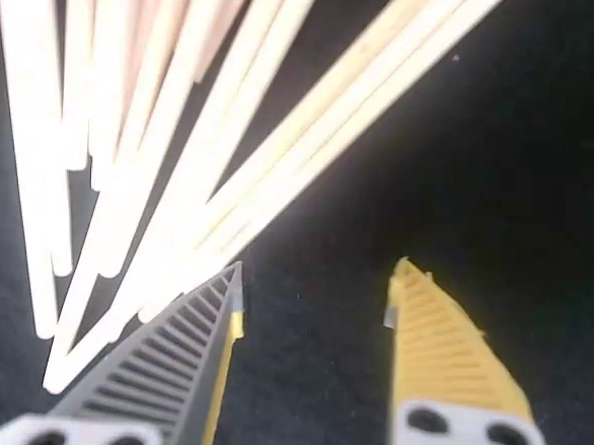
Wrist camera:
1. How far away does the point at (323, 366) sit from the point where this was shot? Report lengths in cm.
Looks like 14.8 cm.
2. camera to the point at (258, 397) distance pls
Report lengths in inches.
6.1 in, roughly.
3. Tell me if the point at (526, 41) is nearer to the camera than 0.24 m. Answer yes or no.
yes
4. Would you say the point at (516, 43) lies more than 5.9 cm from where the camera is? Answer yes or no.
yes
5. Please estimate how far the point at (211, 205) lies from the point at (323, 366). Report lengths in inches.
They're about 2.5 in apart.
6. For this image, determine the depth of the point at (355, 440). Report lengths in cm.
Looks like 16.0 cm.
